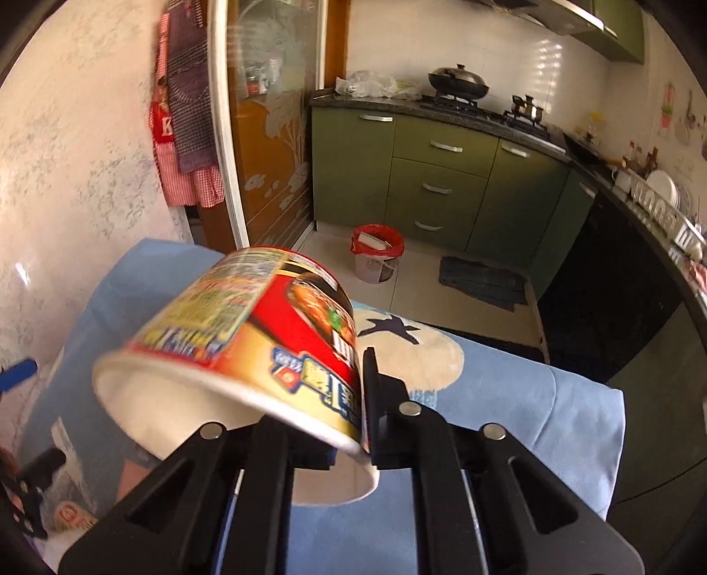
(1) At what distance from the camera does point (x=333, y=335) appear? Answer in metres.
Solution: The depth is 0.101 m.
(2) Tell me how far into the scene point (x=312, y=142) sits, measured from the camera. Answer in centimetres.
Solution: It's about 119.4 cm away.
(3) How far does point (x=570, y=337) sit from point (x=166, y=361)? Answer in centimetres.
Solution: It comes to 119.5 cm.
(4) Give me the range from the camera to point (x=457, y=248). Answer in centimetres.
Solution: 137.8 cm, roughly.
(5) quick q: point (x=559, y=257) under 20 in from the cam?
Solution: no
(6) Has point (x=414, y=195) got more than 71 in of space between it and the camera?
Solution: no
